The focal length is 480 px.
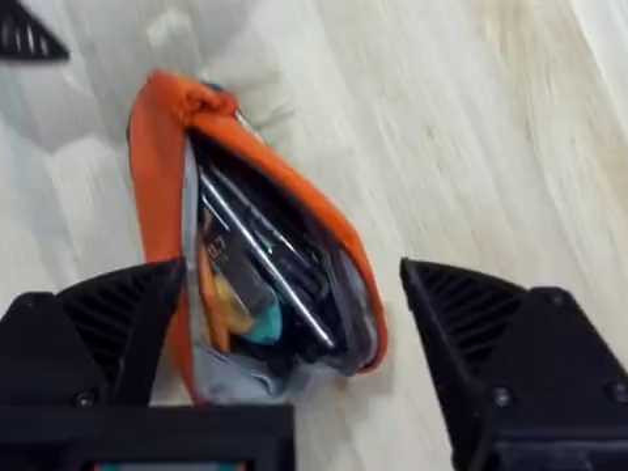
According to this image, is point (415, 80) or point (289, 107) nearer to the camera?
point (289, 107)

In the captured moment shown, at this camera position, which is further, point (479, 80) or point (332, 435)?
point (479, 80)

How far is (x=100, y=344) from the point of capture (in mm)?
130

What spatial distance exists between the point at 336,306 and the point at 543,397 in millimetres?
192

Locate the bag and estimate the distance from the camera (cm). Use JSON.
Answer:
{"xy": [258, 249], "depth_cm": 30.9}

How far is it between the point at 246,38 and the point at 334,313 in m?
0.22

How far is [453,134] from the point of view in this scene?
1.300 feet

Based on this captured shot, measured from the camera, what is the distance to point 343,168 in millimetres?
372

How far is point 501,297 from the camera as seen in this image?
0.15m

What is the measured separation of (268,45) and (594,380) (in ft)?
1.08

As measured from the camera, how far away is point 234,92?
0.36 metres

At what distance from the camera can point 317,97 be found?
374 mm

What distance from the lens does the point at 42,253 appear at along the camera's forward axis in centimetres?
31.9

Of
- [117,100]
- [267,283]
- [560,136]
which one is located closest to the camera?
[267,283]

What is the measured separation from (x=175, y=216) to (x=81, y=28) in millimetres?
179

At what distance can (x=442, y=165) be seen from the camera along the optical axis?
39.1 cm

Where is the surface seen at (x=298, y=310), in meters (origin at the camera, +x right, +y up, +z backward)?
(-0.010, -0.049, -0.313)

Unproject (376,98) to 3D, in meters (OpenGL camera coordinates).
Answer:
(0.049, 0.110, -0.385)
